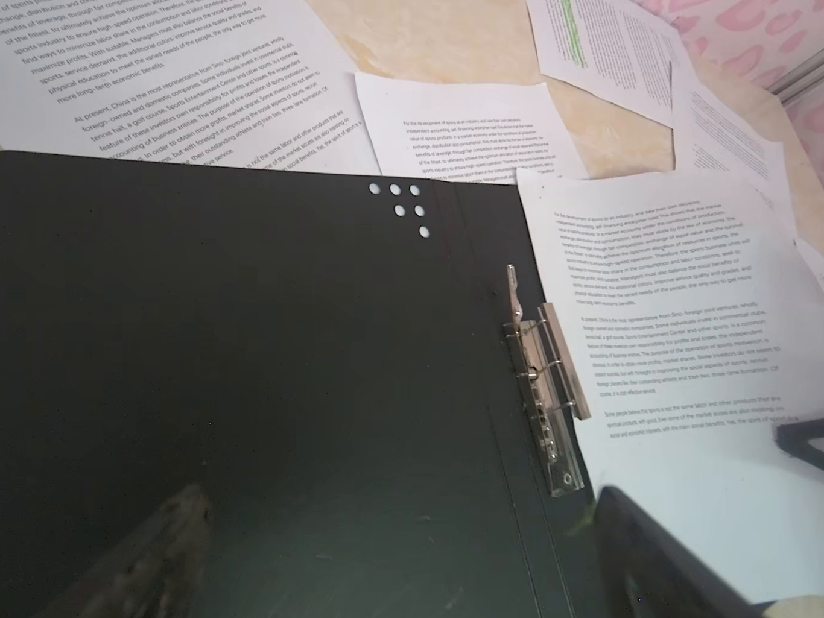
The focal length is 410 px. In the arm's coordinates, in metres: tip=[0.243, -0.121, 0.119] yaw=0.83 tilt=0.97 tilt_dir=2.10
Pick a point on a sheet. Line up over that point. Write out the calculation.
Sheet: at (120, 35)
Where the gripper would land: (297, 497)
Error right in the image ~ -0.124 m
Error up in the image ~ 0.224 m
Image right, in the arm's axes = (cos(yaw), sin(yaw)) = (cos(0.83), sin(0.83)) = (0.675, 0.738)
Image up, in the arm's axes = (-sin(yaw), cos(yaw)) = (-0.738, 0.675)
Move = error right * image right + error up * image up = -0.124 * (0.675, 0.738) + 0.224 * (-0.738, 0.675) = (-0.249, 0.060) m
New position = tip + move = (0.243, -0.121) + (-0.249, 0.060) = (-0.006, -0.061) m
Distance to move = sqrt((-0.249)**2 + 0.060**2) = 0.256 m
Already lined up (within 0.02 m)? 0.256 >= 0.02, so no
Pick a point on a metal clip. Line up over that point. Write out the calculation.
Metal clip: at (542, 360)
Where the gripper would land: (297, 497)
Error right in the image ~ 0.152 m
Error up in the image ~ 0.072 m
Image right, in the arm's axes = (cos(yaw), sin(yaw)) = (cos(0.83), sin(0.83)) = (0.675, 0.738)
Image up, in the arm's axes = (-sin(yaw), cos(yaw)) = (-0.738, 0.675)
Move = error right * image right + error up * image up = 0.152 * (0.675, 0.738) + 0.072 * (-0.738, 0.675) = (0.049, 0.161) m
New position = tip + move = (0.243, -0.121) + (0.049, 0.161) = (0.292, 0.040) m
Distance to move = sqrt(0.049**2 + 0.161**2) = 0.168 m
Already lined up (within 0.02 m)? 0.168 >= 0.02, so no
